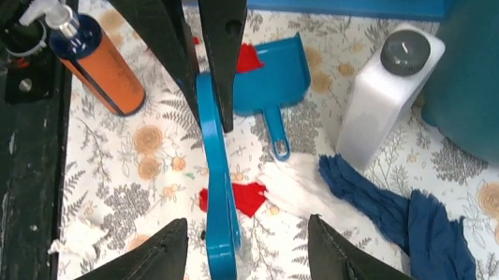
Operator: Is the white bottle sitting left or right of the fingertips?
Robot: right
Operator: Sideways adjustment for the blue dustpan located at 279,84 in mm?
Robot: right: 37 millimeters
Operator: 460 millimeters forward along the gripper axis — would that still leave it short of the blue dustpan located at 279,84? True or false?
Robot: false
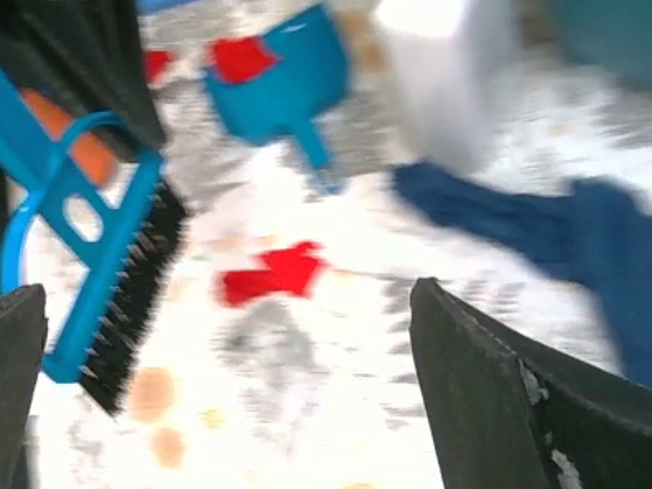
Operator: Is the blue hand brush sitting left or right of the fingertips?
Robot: left
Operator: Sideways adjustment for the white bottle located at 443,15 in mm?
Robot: right: 101 millimeters
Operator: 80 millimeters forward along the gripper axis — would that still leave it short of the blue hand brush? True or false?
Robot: false
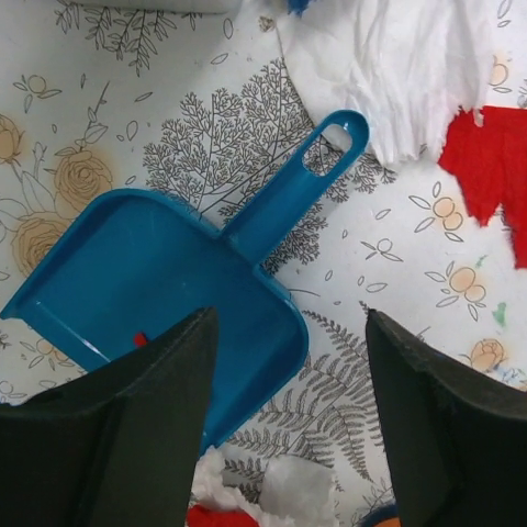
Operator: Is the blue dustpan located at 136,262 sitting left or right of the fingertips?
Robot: left
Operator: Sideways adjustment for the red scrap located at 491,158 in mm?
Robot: right: 86 millimeters
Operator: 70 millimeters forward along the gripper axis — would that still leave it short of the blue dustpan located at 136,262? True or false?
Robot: false
